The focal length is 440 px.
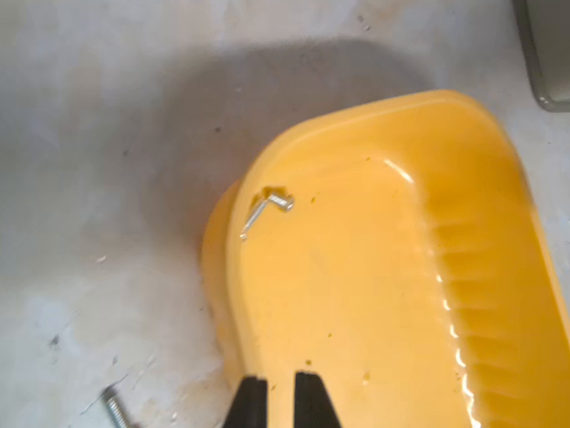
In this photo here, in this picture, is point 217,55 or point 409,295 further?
point 409,295

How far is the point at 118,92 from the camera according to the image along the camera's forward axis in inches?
7.51

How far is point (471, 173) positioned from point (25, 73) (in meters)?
0.21

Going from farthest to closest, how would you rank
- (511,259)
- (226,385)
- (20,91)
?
(511,259), (226,385), (20,91)

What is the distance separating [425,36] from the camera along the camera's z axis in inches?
11.09

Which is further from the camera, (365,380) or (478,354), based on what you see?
(478,354)

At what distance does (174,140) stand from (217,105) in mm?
27

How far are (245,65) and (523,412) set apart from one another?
224 millimetres

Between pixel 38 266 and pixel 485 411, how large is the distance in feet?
0.79

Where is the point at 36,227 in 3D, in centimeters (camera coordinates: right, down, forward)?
(-9.6, 0.4, 17.5)

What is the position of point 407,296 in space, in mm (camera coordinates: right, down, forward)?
(69, 42, 252)

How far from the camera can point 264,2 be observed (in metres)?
0.23

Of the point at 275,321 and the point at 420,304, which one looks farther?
the point at 420,304

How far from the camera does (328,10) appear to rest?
246mm

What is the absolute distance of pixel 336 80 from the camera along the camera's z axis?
0.803ft

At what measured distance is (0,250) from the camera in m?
0.17

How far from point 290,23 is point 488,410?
0.23 metres

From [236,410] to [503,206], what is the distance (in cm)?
18.4

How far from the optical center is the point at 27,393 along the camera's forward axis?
0.17 meters

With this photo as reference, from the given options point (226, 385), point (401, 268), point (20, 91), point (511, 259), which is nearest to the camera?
point (20, 91)

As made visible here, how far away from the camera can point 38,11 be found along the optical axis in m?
0.18

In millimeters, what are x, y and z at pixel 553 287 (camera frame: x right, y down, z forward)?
(129, 32, 214)

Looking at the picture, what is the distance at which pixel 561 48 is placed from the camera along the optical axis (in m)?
0.32
